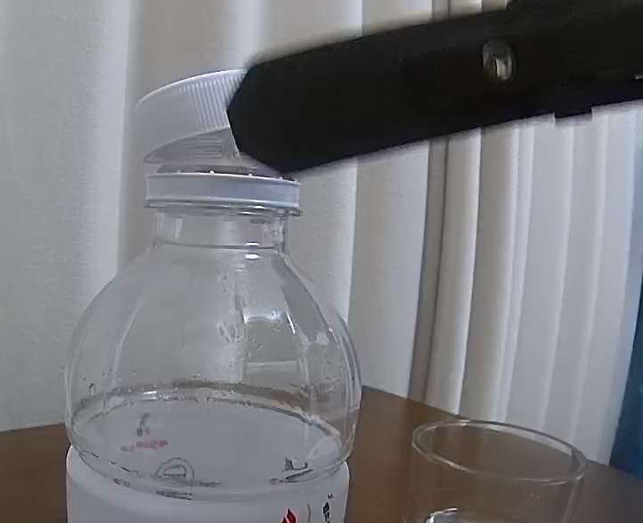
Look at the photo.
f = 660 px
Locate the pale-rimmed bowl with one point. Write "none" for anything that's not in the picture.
none

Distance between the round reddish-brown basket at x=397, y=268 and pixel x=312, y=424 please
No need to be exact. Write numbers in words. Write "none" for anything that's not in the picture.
none

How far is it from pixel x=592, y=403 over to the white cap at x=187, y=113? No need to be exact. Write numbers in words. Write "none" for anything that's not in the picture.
one hundred twenty-five centimetres

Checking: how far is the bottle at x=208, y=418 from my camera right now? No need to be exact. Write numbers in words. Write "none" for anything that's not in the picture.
eleven centimetres

